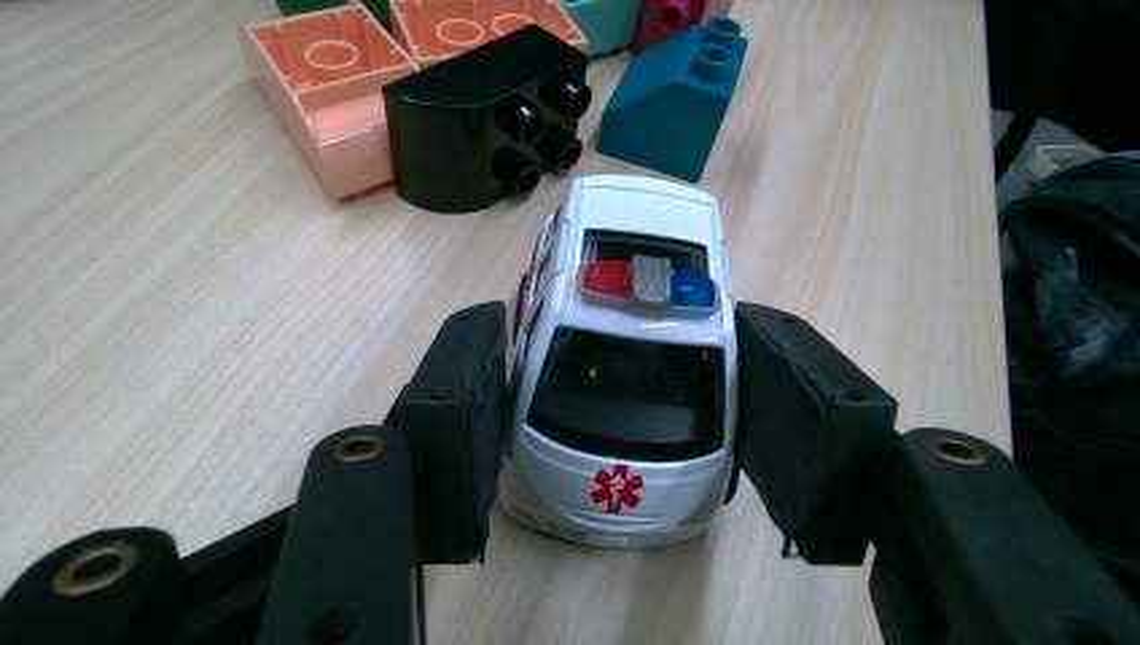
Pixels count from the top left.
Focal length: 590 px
Q1. What distance separates the teal brick @ (673, 95) from the camera?
A1. I'd say 0.152 m.

Q2. What's the grasp width for the black brick @ (485, 114)?
A2. Just about 0.036 m.

Q3. Please identify which of the black brick @ (485, 114) and the white toy ambulance @ (627, 391) is nearest the camera.
A3. The closer one is the white toy ambulance.

Q4. What's the real length of the black brick @ (485, 114), longest dimension?
A4. Looks like 0.051 m.

